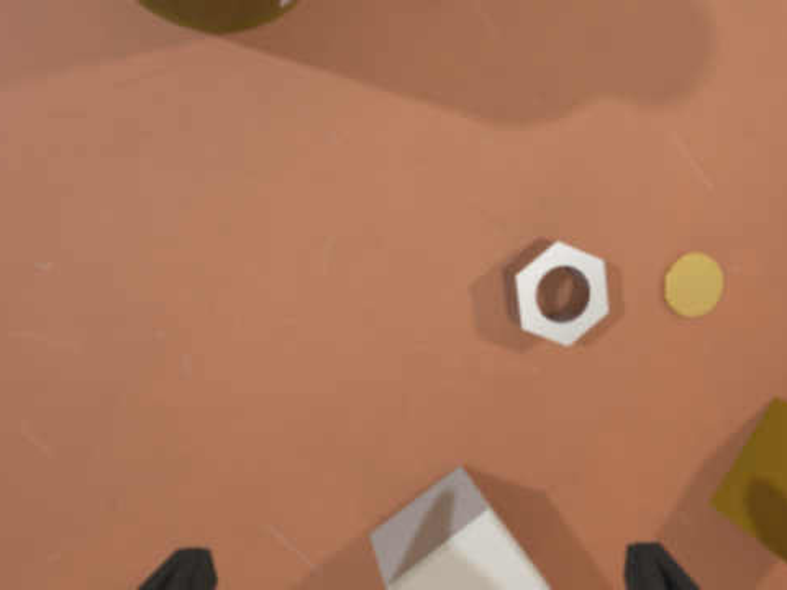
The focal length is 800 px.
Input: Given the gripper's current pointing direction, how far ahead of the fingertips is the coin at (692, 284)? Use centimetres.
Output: 11.8 centimetres.
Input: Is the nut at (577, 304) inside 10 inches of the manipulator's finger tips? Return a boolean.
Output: True
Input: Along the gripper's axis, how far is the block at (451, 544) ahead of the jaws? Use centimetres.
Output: 5.0 centimetres.
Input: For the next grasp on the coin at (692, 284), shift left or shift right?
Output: Right.
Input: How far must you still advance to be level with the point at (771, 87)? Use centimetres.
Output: 14.6 centimetres.
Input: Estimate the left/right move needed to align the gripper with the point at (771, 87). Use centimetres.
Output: Right 10.0 centimetres.
